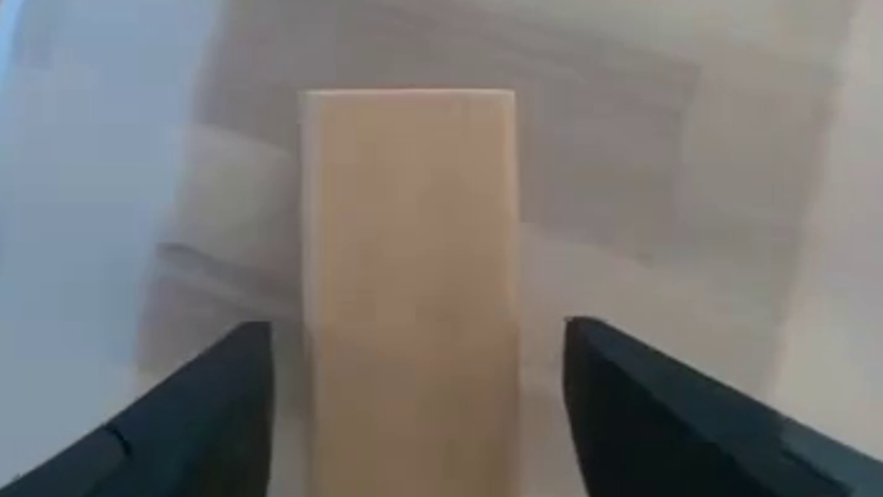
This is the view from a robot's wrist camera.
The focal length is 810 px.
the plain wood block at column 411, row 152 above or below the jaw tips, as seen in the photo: Above.
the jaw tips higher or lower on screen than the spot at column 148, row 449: Higher.
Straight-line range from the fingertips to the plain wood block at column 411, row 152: 1.1 in.
